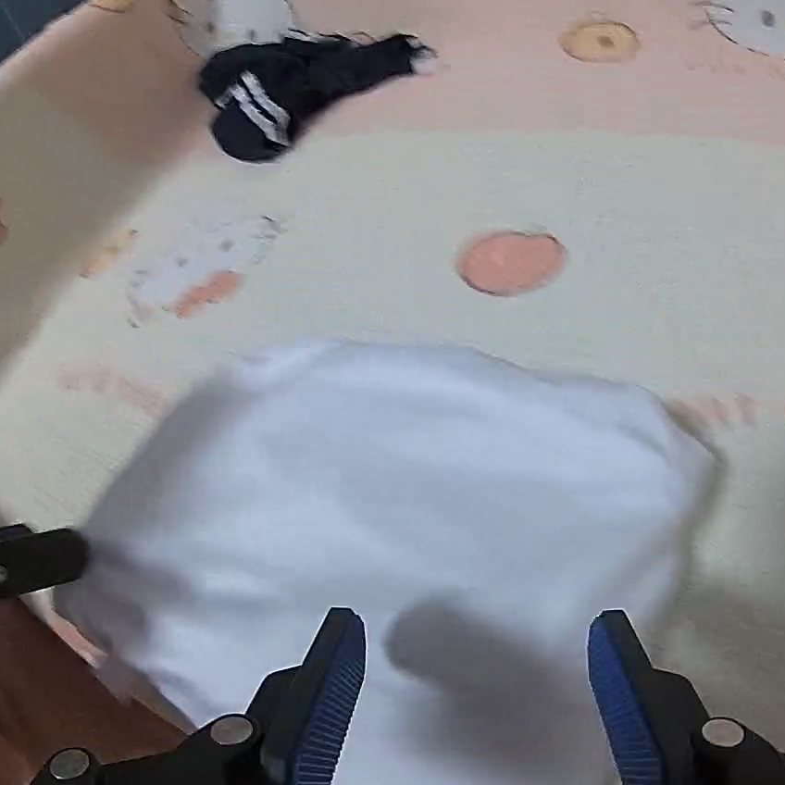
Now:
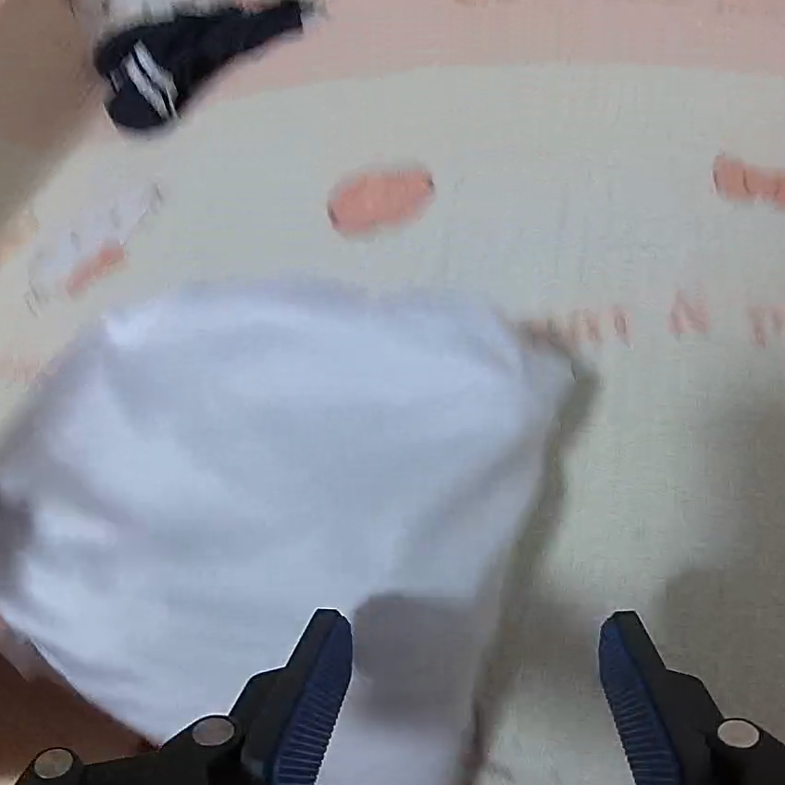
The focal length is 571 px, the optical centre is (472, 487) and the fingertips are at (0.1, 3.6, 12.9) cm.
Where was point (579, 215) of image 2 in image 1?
[702, 296]
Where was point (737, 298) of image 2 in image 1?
out of view
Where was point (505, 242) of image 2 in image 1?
[635, 317]
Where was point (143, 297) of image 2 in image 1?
[278, 343]
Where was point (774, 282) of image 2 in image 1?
out of view
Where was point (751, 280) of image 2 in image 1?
out of view
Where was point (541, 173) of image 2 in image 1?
[664, 250]
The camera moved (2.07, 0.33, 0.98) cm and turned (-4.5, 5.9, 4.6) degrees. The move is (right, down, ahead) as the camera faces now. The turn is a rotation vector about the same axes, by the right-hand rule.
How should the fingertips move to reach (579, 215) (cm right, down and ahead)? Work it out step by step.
Same point in image 1: (702, 296)
Lens distortion: too large to triangulate
Estimated depth ≈ 17.2 cm
Right of the camera ≈ 3.5 cm
Down from the camera ≈ -9.0 cm
From the fingertips = (right, down, depth) - fingertips = (3.5, -9.0, 17.2) - (0.1, 3.6, 12.9) = (3.4, -12.6, 4.3) cm
Would the fingertips close on that exact spot? no
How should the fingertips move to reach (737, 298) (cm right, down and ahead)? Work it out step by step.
Same point in image 1: out of view, so can't triangulate
Estimated depth ≈ 14.6 cm
Right of the camera ≈ 7.7 cm
Down from the camera ≈ -5.5 cm
From the fingertips = (right, down, depth) - fingertips = (7.7, -5.5, 14.6) - (0.1, 3.6, 12.9) = (7.6, -9.1, 1.7) cm
Would the fingertips close on that exact spot? no
